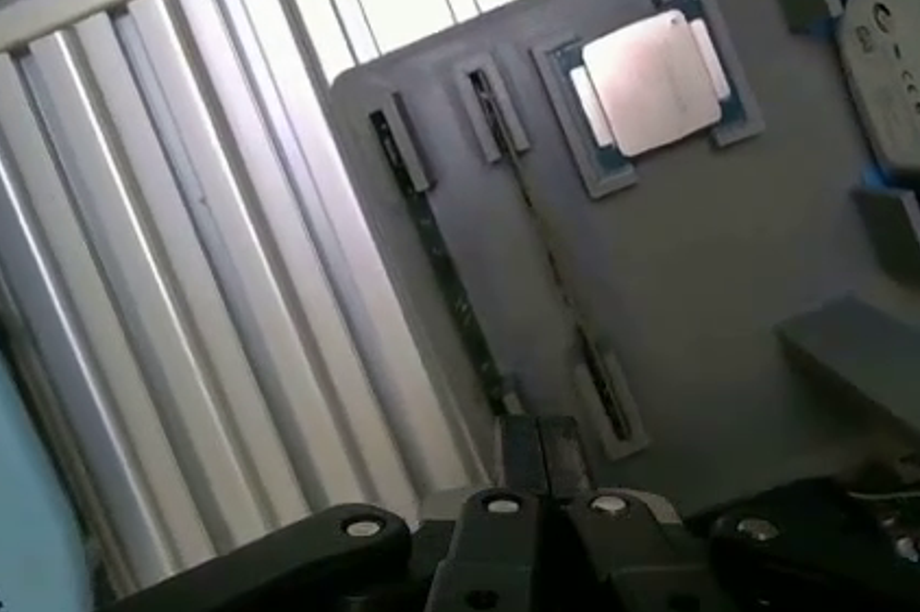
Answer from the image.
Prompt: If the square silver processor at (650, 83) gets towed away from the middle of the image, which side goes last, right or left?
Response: Left

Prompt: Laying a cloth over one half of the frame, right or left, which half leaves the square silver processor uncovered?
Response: Left

